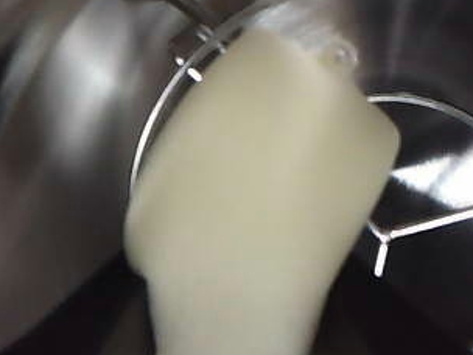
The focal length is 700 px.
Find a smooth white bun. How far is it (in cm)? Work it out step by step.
Position in the image: (257, 217)
Edges: (138, 177), (340, 267)
Span in the image = √((340 - 138)² + (267 - 177)²) = 221 px
Physical span ≈ 3.2 cm
Distance = focal length × physical span / span in the image = 700 × 3.2 / 221 = 10.1 cm
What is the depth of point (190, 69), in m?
0.142
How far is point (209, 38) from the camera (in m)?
0.142
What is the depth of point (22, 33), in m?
0.105
